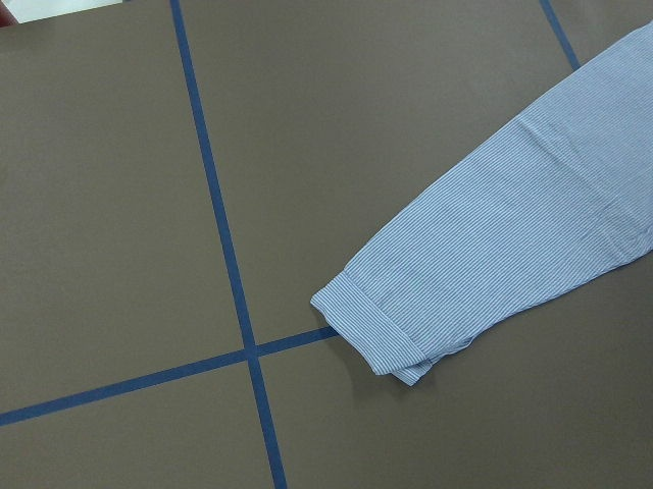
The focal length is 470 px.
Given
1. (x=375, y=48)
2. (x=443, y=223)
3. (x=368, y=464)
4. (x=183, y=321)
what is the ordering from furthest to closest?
(x=375, y=48)
(x=443, y=223)
(x=183, y=321)
(x=368, y=464)

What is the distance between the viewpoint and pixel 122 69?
1.606 ft

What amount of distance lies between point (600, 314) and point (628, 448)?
11.6 centimetres

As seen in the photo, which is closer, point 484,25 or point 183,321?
point 183,321

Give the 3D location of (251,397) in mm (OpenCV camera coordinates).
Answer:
(-64, 129, 405)

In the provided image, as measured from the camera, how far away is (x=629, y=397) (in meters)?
0.41

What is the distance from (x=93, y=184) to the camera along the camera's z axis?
0.45 metres

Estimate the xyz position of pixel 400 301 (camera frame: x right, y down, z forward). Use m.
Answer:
(0.066, 0.048, 0.426)

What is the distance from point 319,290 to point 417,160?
0.540 ft

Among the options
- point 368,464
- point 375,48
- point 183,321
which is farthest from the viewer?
point 375,48

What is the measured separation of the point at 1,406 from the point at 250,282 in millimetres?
231

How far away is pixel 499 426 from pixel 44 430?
383mm

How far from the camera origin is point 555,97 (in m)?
0.49

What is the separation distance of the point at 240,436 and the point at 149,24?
427 millimetres

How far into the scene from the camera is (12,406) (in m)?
0.40

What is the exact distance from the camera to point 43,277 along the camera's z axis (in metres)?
0.43

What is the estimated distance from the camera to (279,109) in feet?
1.58

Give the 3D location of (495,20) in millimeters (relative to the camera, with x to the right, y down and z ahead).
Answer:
(185, -249, 521)

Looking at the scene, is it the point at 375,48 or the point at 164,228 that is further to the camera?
the point at 375,48

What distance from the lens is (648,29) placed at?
52.1 cm

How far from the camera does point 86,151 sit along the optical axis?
46.3cm

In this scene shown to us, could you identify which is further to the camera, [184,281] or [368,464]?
[184,281]

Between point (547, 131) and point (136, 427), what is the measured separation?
47.6cm
